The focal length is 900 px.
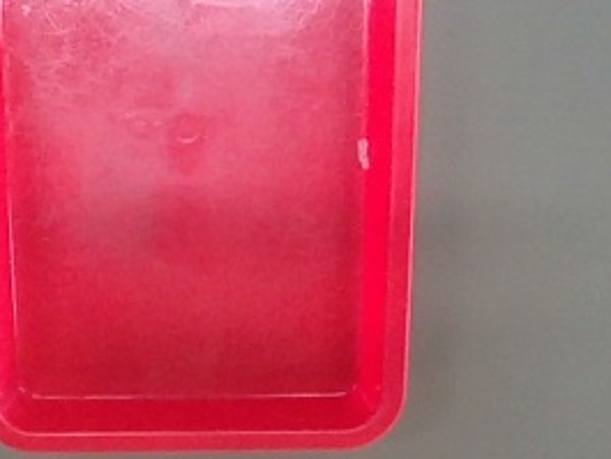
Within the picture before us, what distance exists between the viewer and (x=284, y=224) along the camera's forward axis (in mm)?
554

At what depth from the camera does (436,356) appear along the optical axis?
583mm

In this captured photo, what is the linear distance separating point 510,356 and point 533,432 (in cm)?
5.6

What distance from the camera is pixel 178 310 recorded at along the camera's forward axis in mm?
556

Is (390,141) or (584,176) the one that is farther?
(584,176)

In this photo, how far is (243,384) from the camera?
1.871 feet

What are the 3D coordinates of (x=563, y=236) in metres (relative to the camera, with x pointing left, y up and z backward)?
(-0.159, -0.004, -0.577)

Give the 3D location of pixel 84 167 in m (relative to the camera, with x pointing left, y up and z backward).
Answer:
(0.135, 0.038, -0.532)

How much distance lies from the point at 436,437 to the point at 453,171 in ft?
0.571

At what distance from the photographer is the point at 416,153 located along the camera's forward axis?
0.556m

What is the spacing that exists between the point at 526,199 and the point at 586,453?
0.580ft

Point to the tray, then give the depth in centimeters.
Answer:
[183, 164], 53.9 centimeters

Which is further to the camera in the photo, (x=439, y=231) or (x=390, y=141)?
(x=439, y=231)

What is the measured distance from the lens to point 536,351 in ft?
1.937

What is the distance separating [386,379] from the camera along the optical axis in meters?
0.555

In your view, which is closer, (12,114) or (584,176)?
(12,114)

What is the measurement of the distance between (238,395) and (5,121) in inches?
8.87

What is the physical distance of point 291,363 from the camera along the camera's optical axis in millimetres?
571
